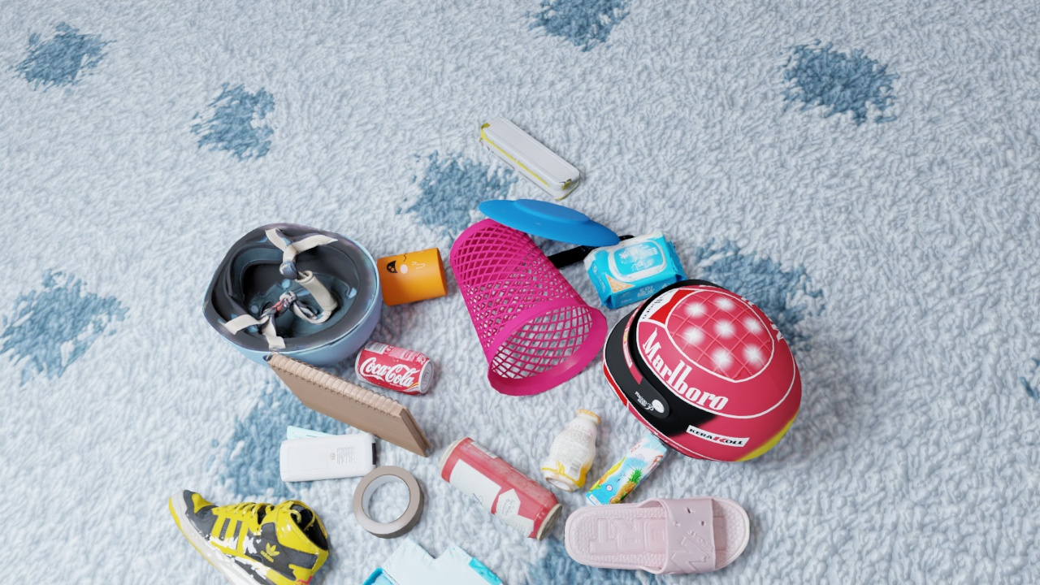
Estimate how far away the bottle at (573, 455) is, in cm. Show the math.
Edge pixels: (593, 412), (557, 487)
Physical size parallel to the image plane ≈ 11.4 cm
Apparent size = √((593 − 557)² + (487 − 412)²) = 83 px
Focal length ≈ 750 px
Depth = focal length × physical size ÷ apparent size = 750 × 11.4 ÷ 83 = 103.0 cm
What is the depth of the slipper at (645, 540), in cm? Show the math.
Edge pixels: (564, 540), (749, 533)
Physical size parallel to the image plane ≈ 23.2 cm
Apparent size = √((749 − 564)² + (540 − 533)²) = 185 px
Depth = focal length × physical size ÷ apparent size = 750 × 23.2 ÷ 185 = 94.1 cm
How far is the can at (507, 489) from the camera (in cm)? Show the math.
Edge pixels: (445, 451), (552, 523)
Physical size parallel to the image plane ≈ 17.4 cm
Apparent size = √((552 − 445)² + (523 − 451)²) = 129 px
Depth = focal length × physical size ÷ apparent size = 750 × 17.4 ÷ 129 = 101.2 cm
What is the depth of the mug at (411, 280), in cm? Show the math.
Edge pixels: (380, 282), (444, 271)
Physical size parallel to the image plane ≈ 10.5 cm
Apparent size = √((444 − 380)² + (282 − 271)²) = 65 px
Depth = focal length × physical size ÷ apparent size = 750 × 10.5 ÷ 65 = 121.2 cm
